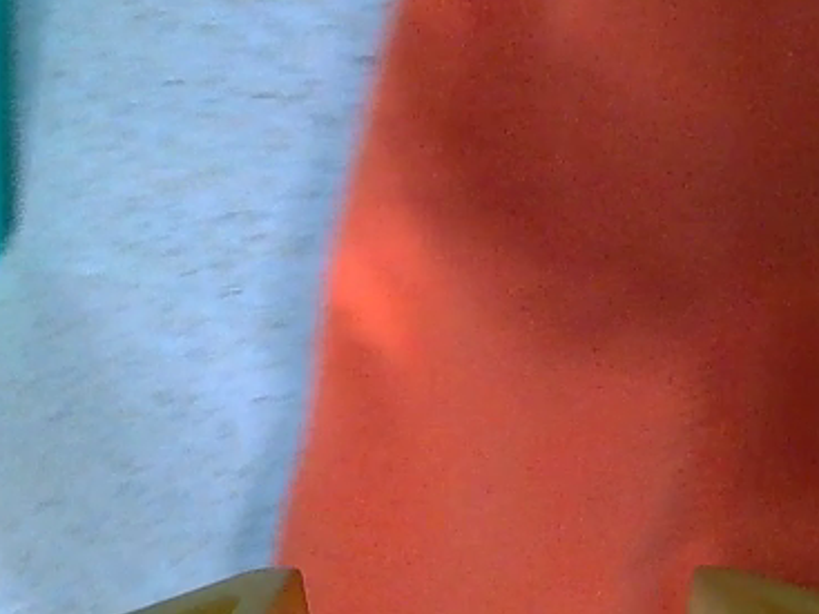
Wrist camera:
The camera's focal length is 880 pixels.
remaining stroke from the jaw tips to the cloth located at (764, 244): 5 centimeters.
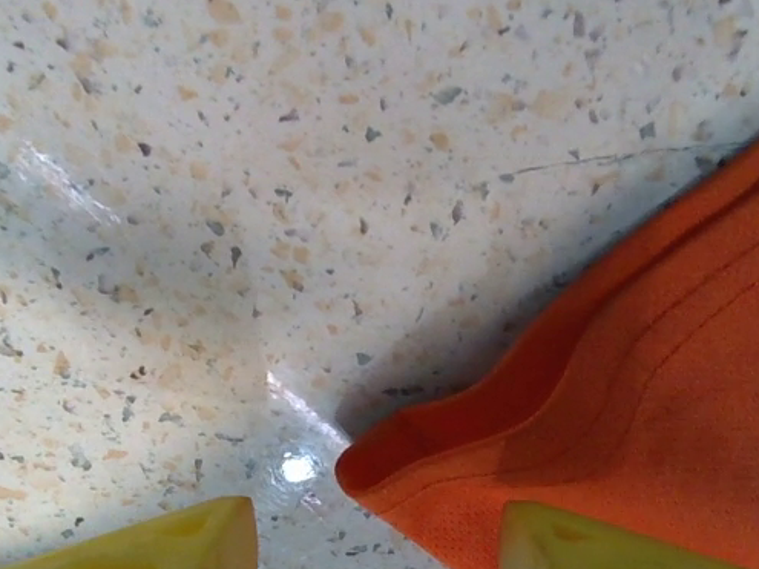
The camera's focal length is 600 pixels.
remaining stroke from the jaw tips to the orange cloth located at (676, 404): 2 centimeters.
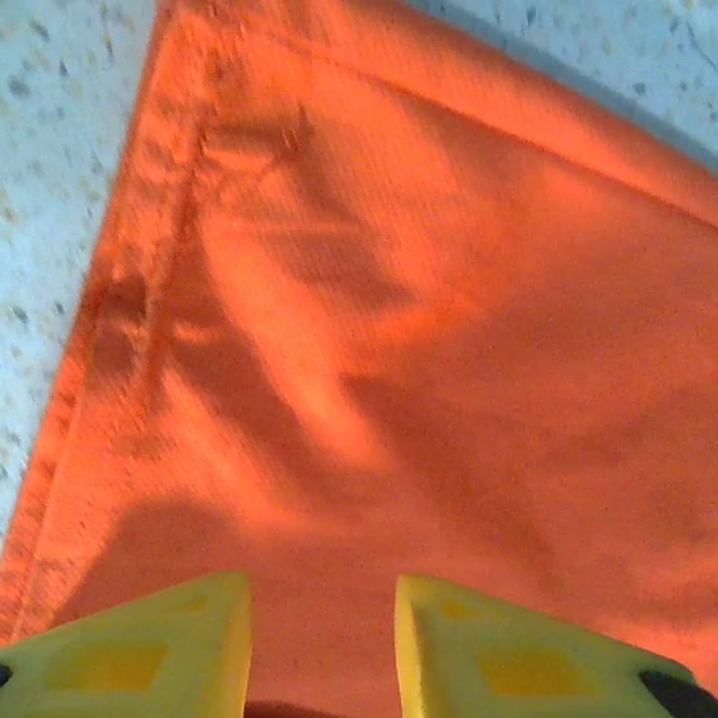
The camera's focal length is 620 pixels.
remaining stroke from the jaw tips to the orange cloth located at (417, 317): 8 centimeters.
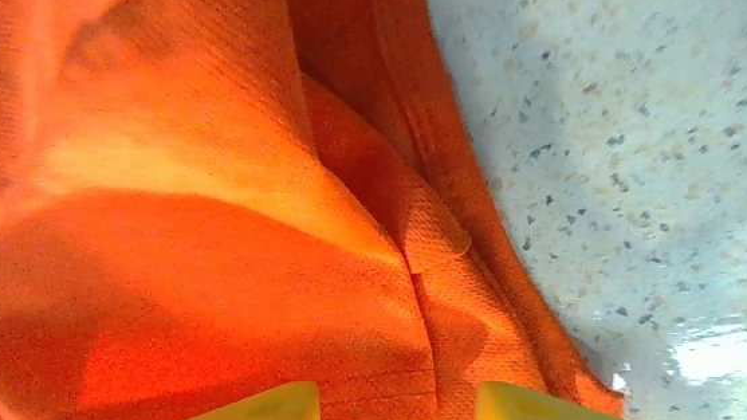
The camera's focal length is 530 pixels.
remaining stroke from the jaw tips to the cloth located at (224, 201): 5 centimeters.
